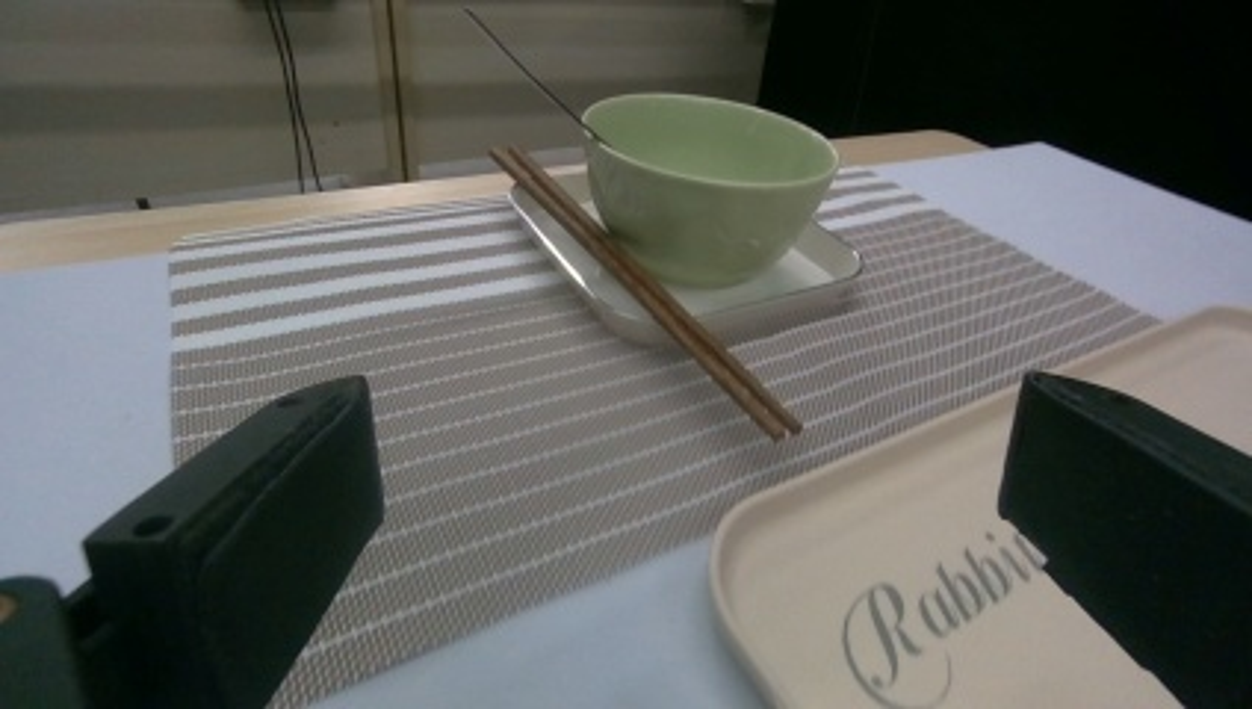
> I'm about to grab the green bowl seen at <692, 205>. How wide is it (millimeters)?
102 mm
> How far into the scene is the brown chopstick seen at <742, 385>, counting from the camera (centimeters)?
23 cm
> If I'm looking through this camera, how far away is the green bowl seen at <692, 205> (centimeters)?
26 cm
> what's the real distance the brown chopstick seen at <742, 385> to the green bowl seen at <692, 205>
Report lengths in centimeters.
8 cm
